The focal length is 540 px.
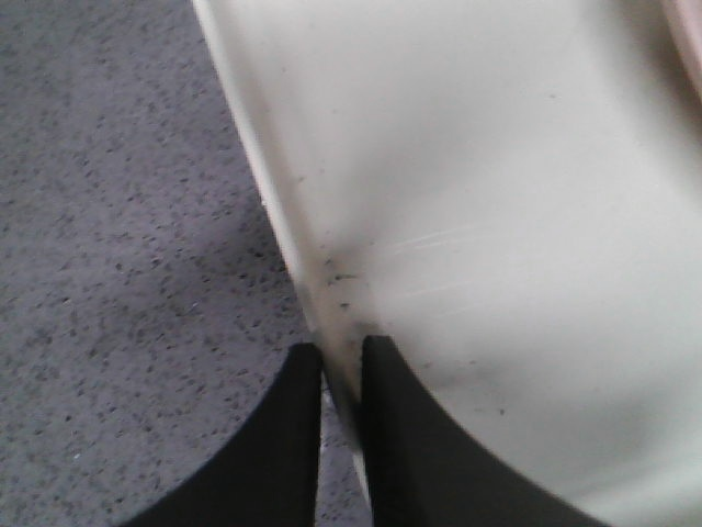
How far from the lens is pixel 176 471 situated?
0.190 metres

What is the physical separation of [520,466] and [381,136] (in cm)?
8.7

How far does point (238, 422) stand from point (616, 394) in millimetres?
115

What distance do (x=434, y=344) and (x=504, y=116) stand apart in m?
0.059

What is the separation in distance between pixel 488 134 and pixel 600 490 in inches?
3.53

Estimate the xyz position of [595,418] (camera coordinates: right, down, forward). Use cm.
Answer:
(6.1, 4.2, 12.9)

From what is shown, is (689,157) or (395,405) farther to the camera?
(689,157)

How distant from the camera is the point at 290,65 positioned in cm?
13.8

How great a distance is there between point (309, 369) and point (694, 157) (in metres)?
0.108

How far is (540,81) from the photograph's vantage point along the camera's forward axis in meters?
0.136

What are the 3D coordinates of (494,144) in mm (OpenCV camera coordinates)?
(39, -24, 136)

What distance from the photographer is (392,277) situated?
5.27 inches

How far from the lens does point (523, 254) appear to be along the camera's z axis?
0.132 m

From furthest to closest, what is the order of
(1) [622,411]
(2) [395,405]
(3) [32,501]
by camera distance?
(3) [32,501], (1) [622,411], (2) [395,405]

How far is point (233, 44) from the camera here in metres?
0.139

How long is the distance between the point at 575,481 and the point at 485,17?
0.377 ft

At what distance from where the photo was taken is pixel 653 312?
0.130 metres

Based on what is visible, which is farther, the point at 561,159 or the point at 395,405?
the point at 561,159

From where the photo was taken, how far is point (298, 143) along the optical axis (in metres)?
0.137

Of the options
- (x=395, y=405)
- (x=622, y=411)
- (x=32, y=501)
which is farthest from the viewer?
(x=32, y=501)

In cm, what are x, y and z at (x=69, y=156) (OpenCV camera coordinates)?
(-11.0, -3.4, 22.5)

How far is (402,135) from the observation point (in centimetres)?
13.7

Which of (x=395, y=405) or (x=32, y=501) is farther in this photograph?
(x=32, y=501)
